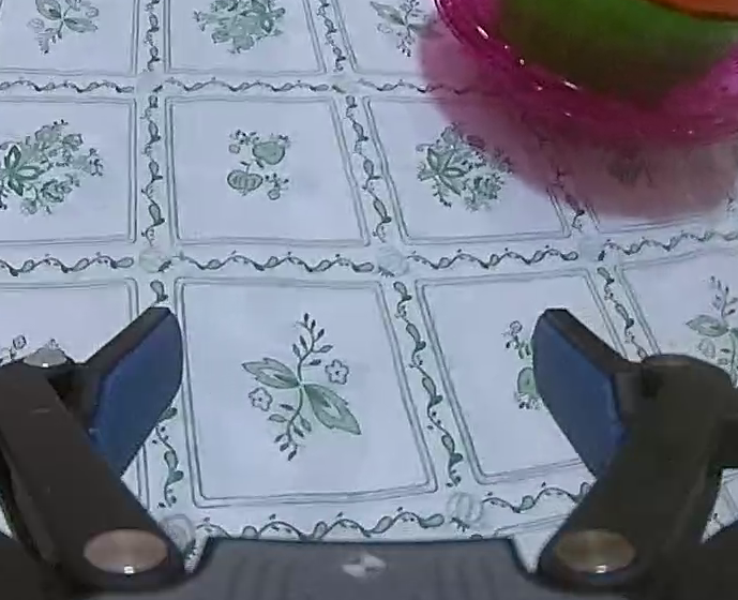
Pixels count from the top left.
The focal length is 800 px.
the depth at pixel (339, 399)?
about 26.2 cm
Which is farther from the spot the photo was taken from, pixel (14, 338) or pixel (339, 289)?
pixel (339, 289)
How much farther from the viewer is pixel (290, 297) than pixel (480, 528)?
about 3.8 cm
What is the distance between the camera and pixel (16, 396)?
about 9.2 cm
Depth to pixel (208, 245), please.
about 28.8 cm
